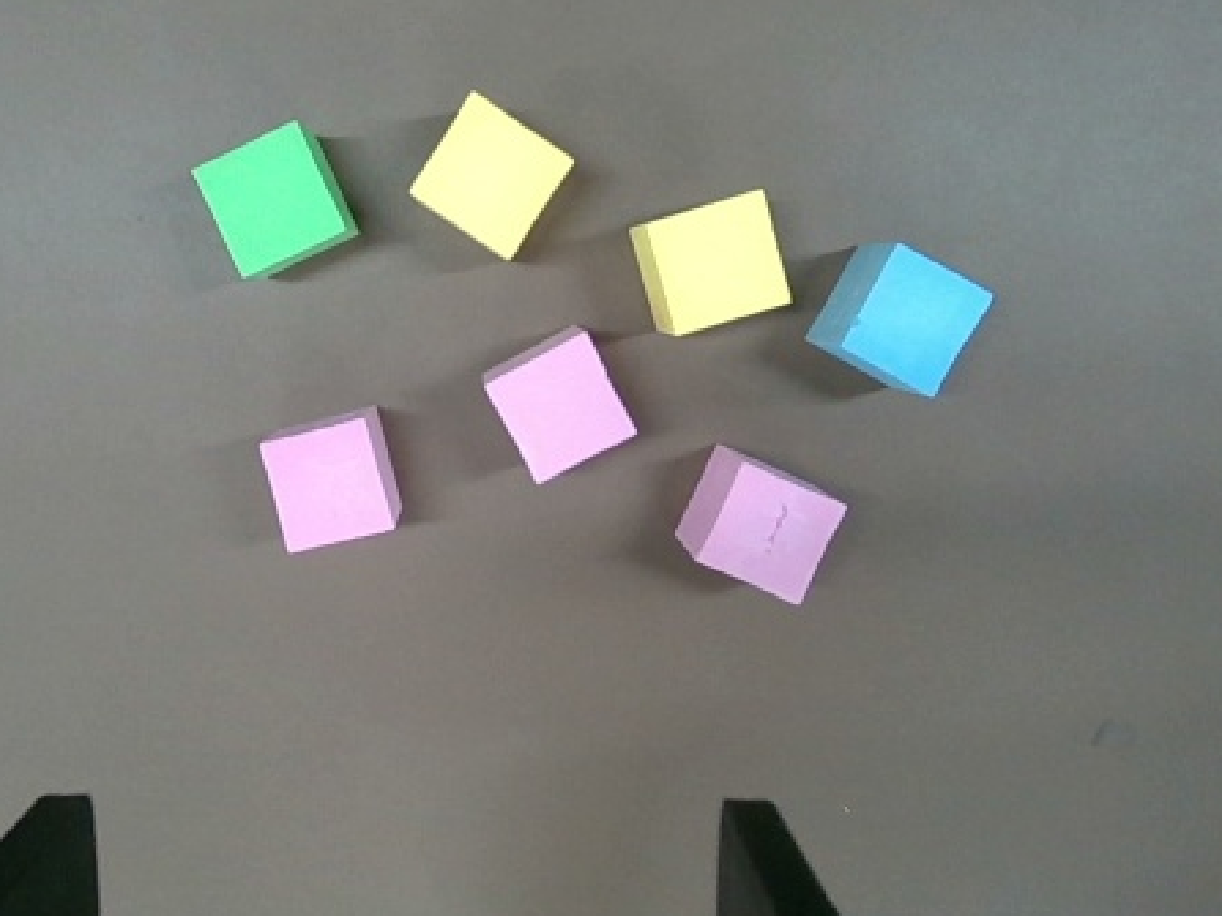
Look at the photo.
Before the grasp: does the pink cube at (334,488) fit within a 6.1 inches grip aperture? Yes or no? yes
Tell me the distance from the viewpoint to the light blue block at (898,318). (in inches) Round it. About 22 inches.
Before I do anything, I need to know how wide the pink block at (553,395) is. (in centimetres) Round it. Maybe 6 centimetres.
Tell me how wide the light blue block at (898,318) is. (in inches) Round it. Around 3 inches, I'd say.
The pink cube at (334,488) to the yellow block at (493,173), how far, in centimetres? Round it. approx 18 centimetres
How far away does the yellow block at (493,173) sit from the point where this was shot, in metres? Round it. I'd say 0.54 metres.
